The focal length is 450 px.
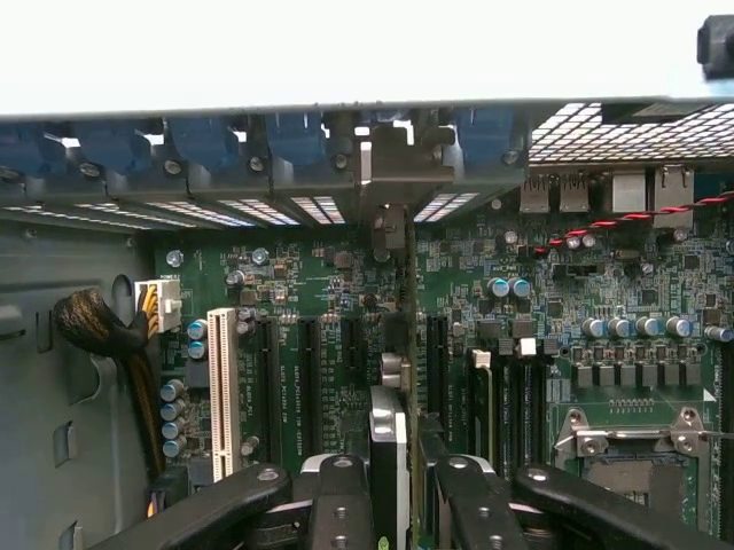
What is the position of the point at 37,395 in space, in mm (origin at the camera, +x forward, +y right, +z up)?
(151, -111, -39)

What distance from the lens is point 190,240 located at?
219 millimetres

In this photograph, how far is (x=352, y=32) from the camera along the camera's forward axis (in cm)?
6.7

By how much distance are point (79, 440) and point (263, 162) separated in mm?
140

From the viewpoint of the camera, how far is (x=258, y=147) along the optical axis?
0.353 feet

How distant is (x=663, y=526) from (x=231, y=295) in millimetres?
187

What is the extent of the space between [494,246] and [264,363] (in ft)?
0.408

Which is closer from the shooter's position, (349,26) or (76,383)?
(349,26)

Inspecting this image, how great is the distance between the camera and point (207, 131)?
3.71 inches

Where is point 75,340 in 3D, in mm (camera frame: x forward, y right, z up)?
(153, -99, -21)

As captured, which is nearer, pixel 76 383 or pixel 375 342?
pixel 76 383

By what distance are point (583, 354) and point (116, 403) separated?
0.712 feet

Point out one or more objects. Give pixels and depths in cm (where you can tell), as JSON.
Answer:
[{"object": "green motherboard", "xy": [549, 299], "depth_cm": 21.8}, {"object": "processor socket", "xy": [631, 458], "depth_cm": 21.8}, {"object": "gpu", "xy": [390, 454]}]

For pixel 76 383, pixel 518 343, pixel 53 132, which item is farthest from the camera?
pixel 518 343

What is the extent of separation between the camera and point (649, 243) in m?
0.216

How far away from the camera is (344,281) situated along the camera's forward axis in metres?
0.219

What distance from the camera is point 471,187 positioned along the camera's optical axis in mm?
115

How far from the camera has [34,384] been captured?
0.495 feet
